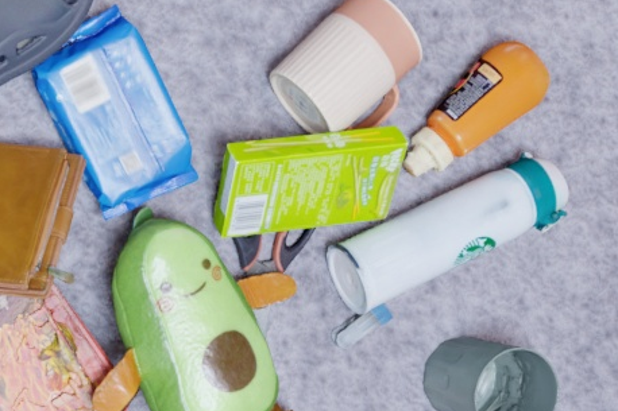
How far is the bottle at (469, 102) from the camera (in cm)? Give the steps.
Opposite edges: (403, 167), (546, 66)
Real size across the line of sight ≈ 15.7 cm
Size in the image = √((546 − 403)² + (167 − 66)²) = 175 px
Focal length ≈ 1240 px
Depth = focal length × real size / size in the image = 1240 × 15.7 / 175 = 111.2 cm
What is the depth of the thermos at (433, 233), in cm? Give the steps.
Opposite edges: (334, 286), (564, 176)
Real size across the line of sight ≈ 22.9 cm
Size in the image = √((564 − 334)² + (286 − 176)²) = 255 px
Depth = focal length × real size / size in the image = 1240 × 22.9 / 255 = 111.4 cm
